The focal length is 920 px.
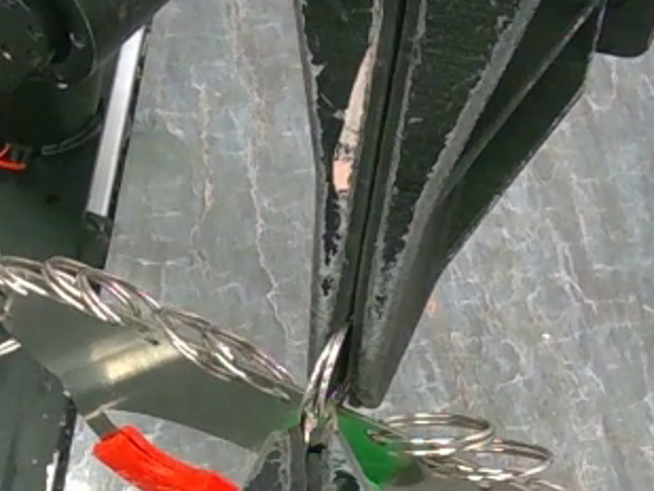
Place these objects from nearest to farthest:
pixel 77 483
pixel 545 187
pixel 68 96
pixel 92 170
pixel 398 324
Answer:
pixel 398 324 < pixel 77 483 < pixel 68 96 < pixel 92 170 < pixel 545 187

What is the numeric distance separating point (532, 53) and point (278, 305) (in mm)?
299

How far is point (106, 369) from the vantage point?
18.3cm

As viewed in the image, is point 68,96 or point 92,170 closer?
point 68,96

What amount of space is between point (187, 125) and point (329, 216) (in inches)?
13.55

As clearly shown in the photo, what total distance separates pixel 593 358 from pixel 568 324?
0.022m

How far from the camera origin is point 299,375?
1.403 feet

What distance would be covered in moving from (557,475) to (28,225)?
0.917 feet

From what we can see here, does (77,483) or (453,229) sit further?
(77,483)

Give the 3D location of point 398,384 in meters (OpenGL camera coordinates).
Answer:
(0.035, -0.068, -0.443)

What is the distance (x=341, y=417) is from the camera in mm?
157

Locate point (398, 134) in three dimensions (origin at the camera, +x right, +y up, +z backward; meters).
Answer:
(0.011, 0.016, -0.138)

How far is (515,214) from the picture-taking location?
0.517m

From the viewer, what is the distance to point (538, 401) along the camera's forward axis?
46.3cm

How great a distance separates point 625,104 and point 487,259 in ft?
0.544

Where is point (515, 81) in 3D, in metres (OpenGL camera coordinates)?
(0.031, 0.027, -0.156)

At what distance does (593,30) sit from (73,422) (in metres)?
0.291

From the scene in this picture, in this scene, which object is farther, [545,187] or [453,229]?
[545,187]

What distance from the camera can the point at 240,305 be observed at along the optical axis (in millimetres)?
437

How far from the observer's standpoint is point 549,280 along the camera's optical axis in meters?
0.502

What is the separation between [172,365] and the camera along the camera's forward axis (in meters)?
0.175

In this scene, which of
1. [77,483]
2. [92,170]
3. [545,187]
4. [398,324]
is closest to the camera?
[398,324]

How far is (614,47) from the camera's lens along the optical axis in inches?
7.10
